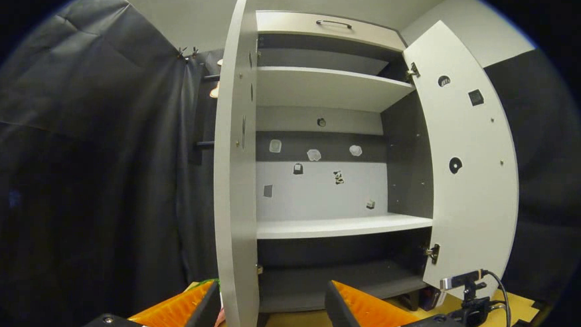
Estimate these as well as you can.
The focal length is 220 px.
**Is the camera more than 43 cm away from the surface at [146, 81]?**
Yes.

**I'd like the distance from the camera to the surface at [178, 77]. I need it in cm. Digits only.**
93.7

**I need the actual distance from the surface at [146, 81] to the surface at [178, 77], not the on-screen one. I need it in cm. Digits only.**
31.0

